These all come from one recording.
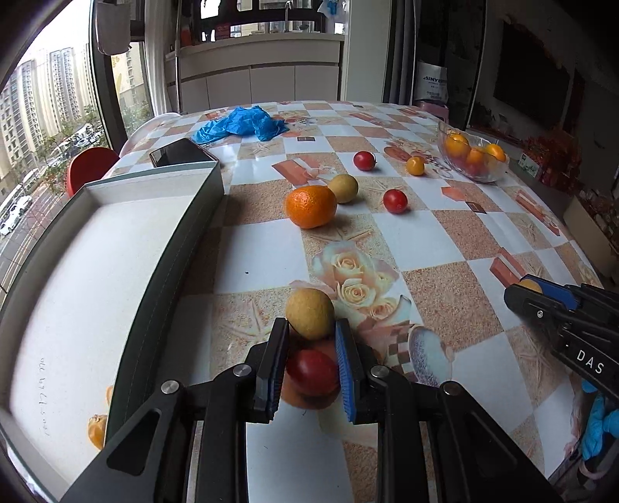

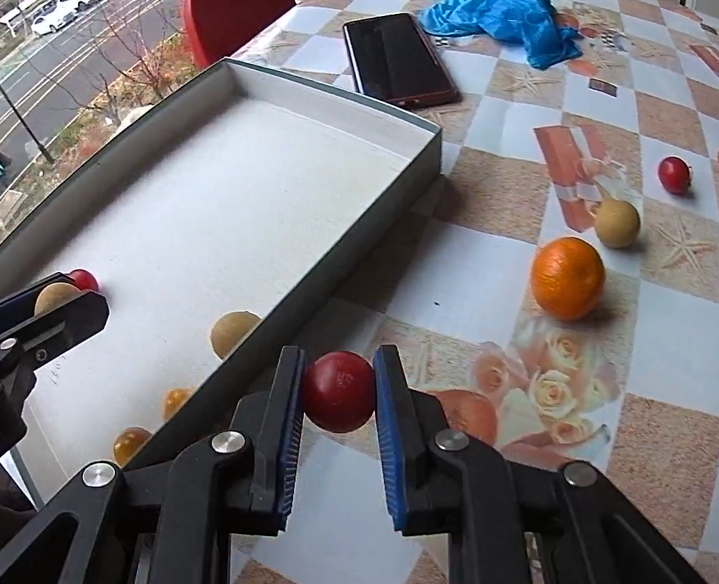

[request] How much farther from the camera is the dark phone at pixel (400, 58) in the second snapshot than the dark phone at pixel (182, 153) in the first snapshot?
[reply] 4.3 cm
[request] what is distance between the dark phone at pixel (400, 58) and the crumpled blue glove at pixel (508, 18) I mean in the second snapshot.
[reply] 11.7 cm
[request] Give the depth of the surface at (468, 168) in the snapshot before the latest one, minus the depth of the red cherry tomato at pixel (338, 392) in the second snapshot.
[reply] 15.0 cm
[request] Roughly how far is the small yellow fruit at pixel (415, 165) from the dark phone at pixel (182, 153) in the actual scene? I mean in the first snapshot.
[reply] 31.3 cm
